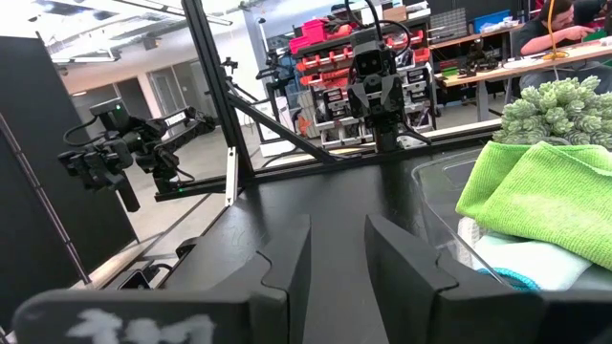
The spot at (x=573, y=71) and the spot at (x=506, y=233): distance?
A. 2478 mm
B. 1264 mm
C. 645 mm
A
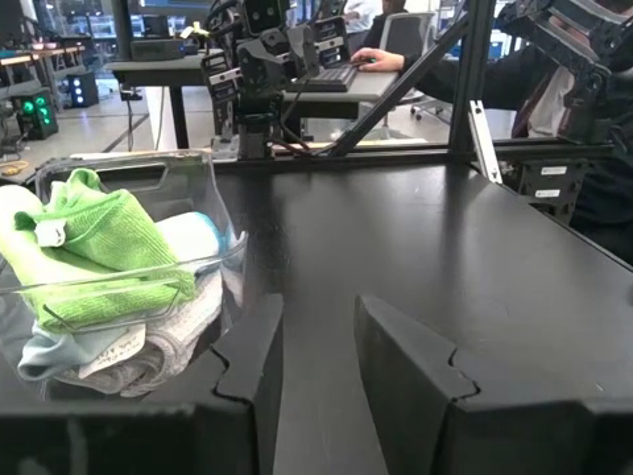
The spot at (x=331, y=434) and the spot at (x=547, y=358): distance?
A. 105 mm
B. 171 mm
B
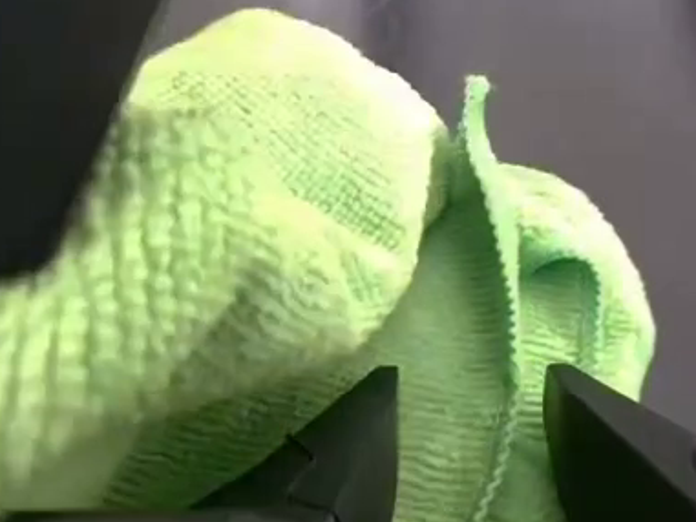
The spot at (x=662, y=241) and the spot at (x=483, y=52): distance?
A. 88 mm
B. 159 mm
A
